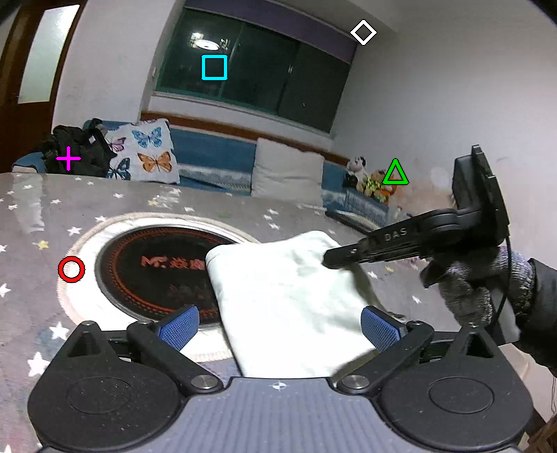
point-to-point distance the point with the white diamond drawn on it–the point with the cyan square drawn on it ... 6 feet
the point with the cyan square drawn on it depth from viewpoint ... 7 feet
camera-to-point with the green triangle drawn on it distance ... 7 feet
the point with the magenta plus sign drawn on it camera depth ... 3 feet
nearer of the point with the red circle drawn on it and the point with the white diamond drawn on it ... the point with the red circle drawn on it
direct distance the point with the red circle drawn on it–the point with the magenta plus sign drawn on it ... 4 feet
